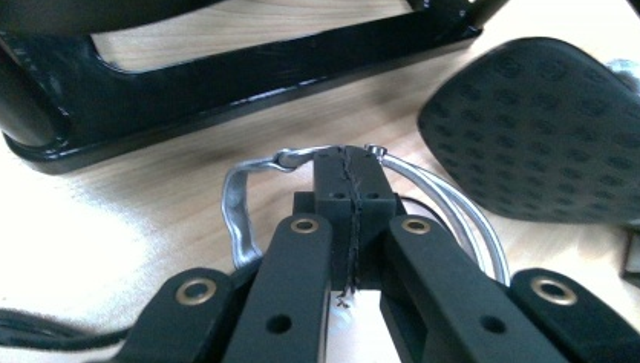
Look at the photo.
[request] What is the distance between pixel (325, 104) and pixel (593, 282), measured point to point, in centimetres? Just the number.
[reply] 20.4
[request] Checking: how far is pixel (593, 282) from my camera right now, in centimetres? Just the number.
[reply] 21.0
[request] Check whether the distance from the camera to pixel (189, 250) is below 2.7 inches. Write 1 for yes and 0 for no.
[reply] 0
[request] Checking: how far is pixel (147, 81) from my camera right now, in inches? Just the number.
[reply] 5.5
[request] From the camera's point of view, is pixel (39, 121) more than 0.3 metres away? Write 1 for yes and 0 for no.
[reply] 0
